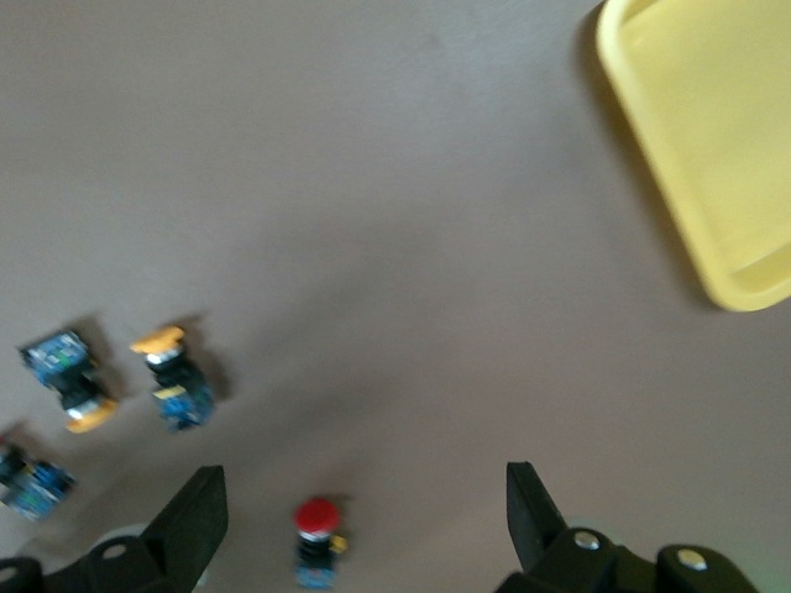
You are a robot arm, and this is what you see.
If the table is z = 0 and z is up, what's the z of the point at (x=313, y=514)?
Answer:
approximately 2 cm
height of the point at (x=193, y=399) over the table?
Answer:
approximately 3 cm
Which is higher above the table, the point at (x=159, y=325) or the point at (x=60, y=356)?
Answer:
the point at (x=60, y=356)
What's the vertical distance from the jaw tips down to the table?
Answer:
approximately 23 cm
